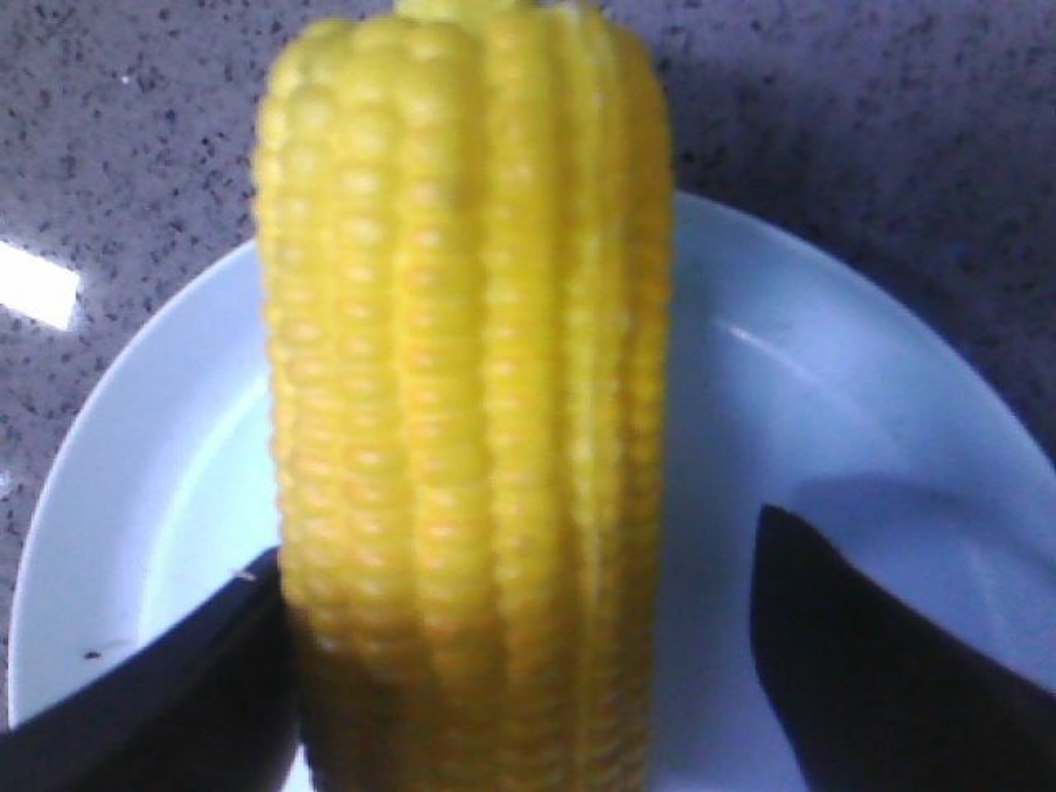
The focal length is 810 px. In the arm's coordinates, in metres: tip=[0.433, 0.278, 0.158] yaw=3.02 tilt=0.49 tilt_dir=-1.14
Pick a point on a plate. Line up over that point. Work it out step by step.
Plate: at (822, 405)
Going straight down, the gripper lands at: (543, 599)
Error right in the image ≈ 0.040 m
Error up in the image ≈ 0.027 m
Image right, in the arm's axes = (cos(yaw), sin(yaw)) = (cos(3.02), sin(3.02)) = (-0.993, 0.121)
Image up, in the arm's axes = (-sin(yaw), cos(yaw)) = (-0.121, -0.993)
Move = error right · image right + error up · image up = 0.040 · (-0.993, 0.121) + 0.027 · (-0.121, -0.993) = (-0.043, -0.022) m
New position = tip + move = (0.433, 0.278) + (-0.043, -0.022) = (0.390, 0.256) m
Distance to move = √((-0.043)² + (-0.022)²) = 0.048 m
Lined up before the move (within 0.02 m)? 0.048 ≥ 0.02, so no
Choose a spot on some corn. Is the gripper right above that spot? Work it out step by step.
Corn: at (464, 157)
Going straight down, the gripper lands at: (543, 599)
Error right in the image ≈ 0.003 m
Error up in the image ≈ 0.053 m
Image right, in the arm's axes = (cos(yaw), sin(yaw)) = (cos(3.02), sin(3.02)) = (-0.993, 0.121)
Image up, in the arm's axes = (-sin(yaw), cos(yaw)) = (-0.121, -0.993)
Move = error right · image right + error up · image up = 0.003 · (-0.993, 0.121) + 0.053 · (-0.121, -0.993) = (-0.009, -0.052) m
New position = tip + move = (0.433, 0.278) + (-0.009, -0.052) = (0.424, 0.226) m
Distance to move = √((-0.009)² + (-0.052)²) = 0.053 m
Lined up (within 0.02 m)? 0.053 ≥ 0.02, so no
